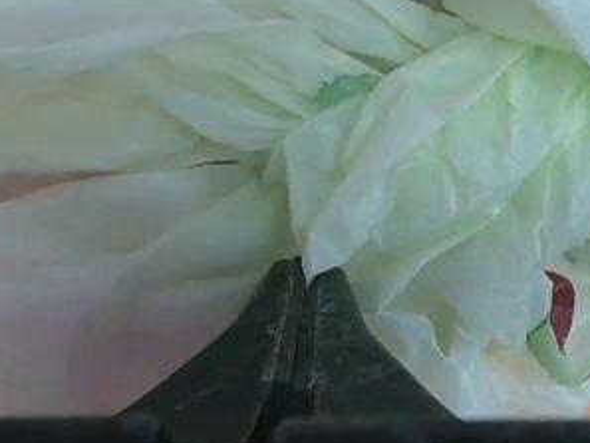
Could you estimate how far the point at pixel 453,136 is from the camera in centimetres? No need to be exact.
About 14 cm
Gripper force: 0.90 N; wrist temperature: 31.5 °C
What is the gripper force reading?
0.90 N
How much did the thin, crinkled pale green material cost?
Can't tell from the photo.
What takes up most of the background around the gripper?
Thin, crumpled, pale greenish-white sheet material fills most of the view.
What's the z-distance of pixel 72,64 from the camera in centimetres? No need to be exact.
About 14 cm
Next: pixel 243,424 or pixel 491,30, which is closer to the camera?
Pixel 243,424
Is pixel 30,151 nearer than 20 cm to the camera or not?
Yes
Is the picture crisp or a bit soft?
A bit soft and blurry.
